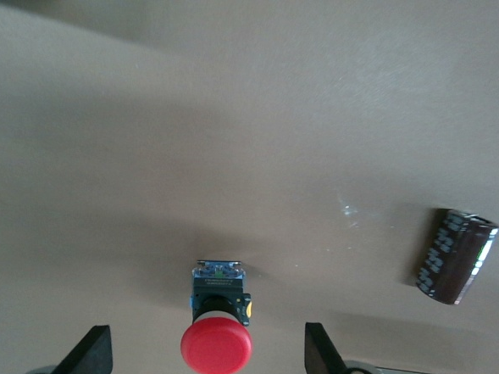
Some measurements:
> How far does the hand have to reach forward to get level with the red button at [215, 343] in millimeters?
8
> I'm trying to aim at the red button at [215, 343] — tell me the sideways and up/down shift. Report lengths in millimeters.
right: 2, down: 11
